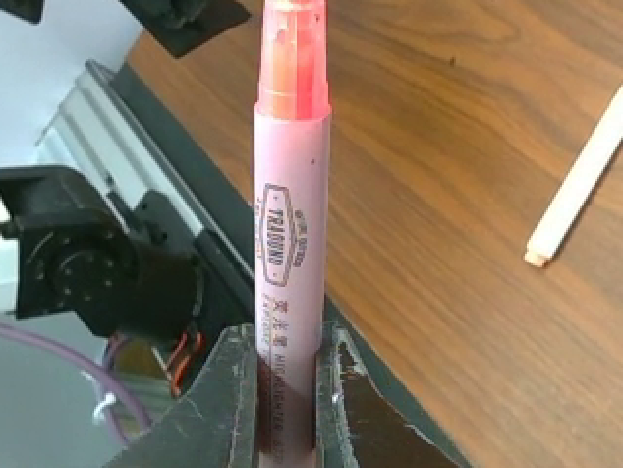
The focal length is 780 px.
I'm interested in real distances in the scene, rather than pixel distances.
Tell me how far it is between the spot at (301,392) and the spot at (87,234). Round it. About 13 inches.
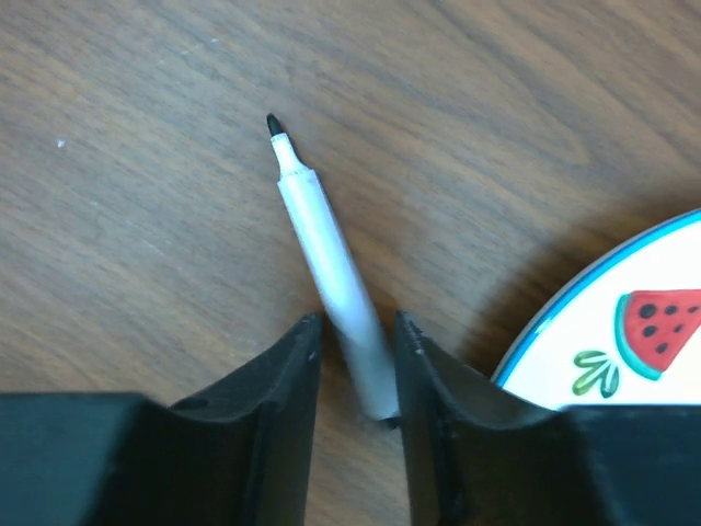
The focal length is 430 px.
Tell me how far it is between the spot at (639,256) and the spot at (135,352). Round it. About 7 inches.
